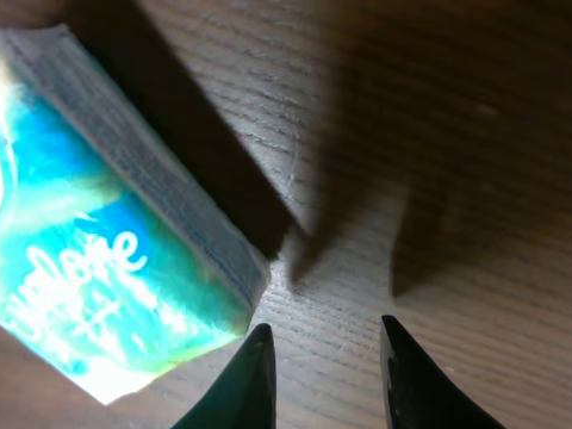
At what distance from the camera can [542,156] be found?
82mm

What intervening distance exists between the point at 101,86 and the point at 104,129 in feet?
0.045

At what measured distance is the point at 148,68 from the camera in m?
0.090

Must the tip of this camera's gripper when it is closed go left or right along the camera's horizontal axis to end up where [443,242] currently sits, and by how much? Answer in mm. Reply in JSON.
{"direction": "right", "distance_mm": 32}

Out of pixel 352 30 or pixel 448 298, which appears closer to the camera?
pixel 352 30

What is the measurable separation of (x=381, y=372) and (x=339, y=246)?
0.109 feet

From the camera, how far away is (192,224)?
8.4 centimetres

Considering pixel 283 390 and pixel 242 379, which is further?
pixel 283 390

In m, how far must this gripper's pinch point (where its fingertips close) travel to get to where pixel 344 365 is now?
0.028

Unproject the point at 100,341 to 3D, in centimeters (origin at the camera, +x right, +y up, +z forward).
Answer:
(-3.8, -2.6, 8.3)

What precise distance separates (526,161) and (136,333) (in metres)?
0.092

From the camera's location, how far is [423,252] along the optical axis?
97 mm

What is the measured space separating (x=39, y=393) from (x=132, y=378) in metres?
0.088

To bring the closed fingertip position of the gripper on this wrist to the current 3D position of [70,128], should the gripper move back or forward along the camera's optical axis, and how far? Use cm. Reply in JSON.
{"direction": "back", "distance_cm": 2.1}

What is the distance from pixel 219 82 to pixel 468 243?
0.071 m

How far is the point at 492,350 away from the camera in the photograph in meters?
0.106

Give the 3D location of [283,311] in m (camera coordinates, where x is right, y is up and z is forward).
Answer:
(-0.001, -0.028, 0.113)

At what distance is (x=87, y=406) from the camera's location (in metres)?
0.148

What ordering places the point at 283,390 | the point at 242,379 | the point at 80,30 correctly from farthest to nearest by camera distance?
the point at 283,390, the point at 80,30, the point at 242,379

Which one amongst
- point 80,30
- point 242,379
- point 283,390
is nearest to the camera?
point 242,379

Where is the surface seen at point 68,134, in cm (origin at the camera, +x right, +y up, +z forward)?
(-3.9, 1.5, 7.3)

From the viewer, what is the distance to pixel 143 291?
0.255ft

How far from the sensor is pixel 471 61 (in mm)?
77

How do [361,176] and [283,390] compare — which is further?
[283,390]

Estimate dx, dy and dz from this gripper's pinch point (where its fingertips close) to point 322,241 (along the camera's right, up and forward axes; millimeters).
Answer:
(2, 27, 6)

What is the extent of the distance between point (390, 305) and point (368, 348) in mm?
17

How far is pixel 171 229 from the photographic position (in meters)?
0.080
